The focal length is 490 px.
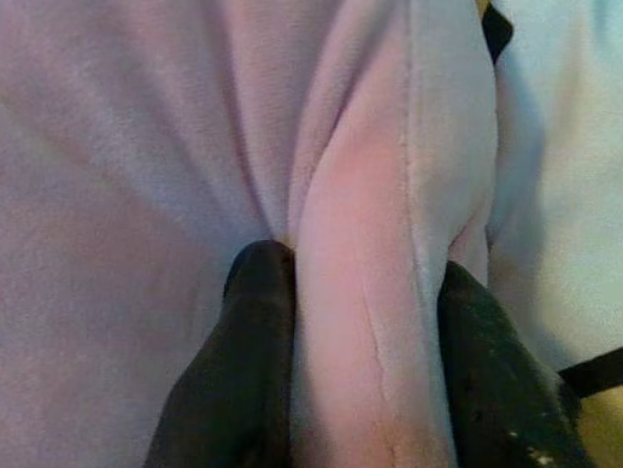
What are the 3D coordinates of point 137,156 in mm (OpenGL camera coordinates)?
(-31, 14, -89)

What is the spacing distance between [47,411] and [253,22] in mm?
70

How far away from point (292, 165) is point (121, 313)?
0.04m

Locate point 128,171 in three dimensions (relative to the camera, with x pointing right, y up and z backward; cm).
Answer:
(-3.3, 1.1, -8.9)

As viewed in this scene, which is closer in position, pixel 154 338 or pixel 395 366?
pixel 395 366

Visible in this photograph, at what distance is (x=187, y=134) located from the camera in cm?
9.0

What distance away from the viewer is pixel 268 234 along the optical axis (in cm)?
9.7

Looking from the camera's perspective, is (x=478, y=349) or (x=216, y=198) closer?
(x=478, y=349)

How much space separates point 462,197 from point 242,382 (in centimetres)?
4.7

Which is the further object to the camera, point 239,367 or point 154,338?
point 154,338

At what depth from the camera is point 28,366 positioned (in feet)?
0.24

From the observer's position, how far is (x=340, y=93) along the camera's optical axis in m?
0.08

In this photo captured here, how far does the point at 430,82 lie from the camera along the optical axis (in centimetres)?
7.7

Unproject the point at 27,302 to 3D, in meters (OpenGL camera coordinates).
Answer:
(-0.045, -0.011, -0.077)

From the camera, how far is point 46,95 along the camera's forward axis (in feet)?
0.27

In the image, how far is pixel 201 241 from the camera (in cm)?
9.7

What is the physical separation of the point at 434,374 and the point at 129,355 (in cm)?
5.2

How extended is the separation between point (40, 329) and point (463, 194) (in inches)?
2.82

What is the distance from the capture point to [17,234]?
0.258 feet

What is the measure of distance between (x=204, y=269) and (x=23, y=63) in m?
0.05

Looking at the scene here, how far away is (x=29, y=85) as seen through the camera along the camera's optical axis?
8.1 centimetres
